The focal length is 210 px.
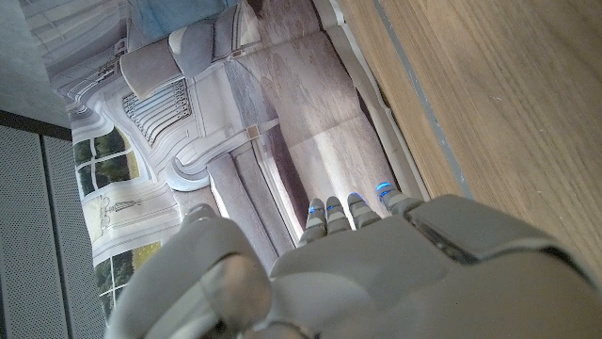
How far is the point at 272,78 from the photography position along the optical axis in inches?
17.82

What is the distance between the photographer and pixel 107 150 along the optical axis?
0.641m

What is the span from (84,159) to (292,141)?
671mm

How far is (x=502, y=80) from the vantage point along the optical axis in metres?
0.178

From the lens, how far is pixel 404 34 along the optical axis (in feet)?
0.941

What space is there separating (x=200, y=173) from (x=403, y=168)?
0.438 meters

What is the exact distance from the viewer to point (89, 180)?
614mm

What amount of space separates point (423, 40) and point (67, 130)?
1.793m

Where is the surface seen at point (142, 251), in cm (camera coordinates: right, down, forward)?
(-42.2, 17.5, 55.1)

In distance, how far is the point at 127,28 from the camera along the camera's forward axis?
642 mm

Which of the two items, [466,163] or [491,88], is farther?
[466,163]

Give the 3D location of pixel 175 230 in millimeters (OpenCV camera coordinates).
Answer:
(-349, 127, 574)

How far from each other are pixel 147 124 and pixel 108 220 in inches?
11.01

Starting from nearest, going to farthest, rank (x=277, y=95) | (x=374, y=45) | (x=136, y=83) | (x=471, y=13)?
1. (x=471, y=13)
2. (x=374, y=45)
3. (x=277, y=95)
4. (x=136, y=83)

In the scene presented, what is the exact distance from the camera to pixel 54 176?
1.130 meters

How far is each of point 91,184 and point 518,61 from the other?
908mm

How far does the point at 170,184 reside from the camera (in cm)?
56.8

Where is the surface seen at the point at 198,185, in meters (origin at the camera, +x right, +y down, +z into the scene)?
(-0.259, 0.014, 0.519)

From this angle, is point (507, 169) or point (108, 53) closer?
point (507, 169)

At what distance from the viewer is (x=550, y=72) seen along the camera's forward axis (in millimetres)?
144

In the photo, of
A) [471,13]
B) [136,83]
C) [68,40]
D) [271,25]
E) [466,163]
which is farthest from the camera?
[68,40]

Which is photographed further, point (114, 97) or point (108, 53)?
point (108, 53)

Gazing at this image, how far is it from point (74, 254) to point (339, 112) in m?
1.481
